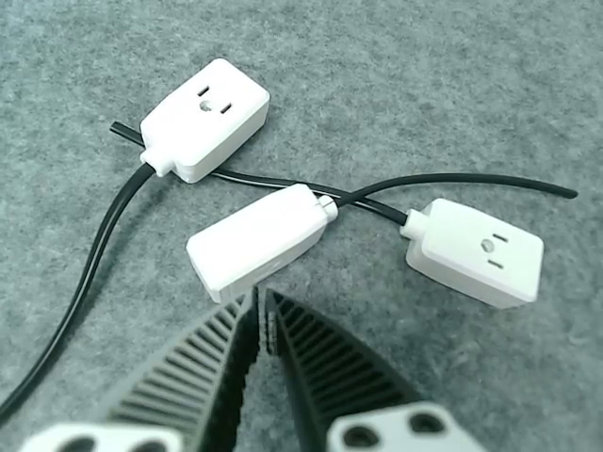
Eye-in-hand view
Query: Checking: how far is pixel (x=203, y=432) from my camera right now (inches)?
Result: 3.0
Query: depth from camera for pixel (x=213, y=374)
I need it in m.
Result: 0.091
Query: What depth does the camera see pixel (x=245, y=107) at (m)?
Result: 0.144
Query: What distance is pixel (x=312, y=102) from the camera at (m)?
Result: 0.169
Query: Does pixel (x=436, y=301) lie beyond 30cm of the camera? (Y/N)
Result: N
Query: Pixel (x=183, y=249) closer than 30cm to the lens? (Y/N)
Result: Y
